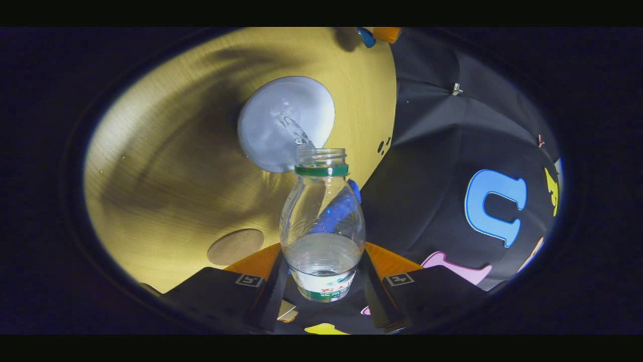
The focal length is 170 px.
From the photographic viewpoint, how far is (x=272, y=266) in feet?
0.321

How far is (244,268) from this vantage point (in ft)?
0.301

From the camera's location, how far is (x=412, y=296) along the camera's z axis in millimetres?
55

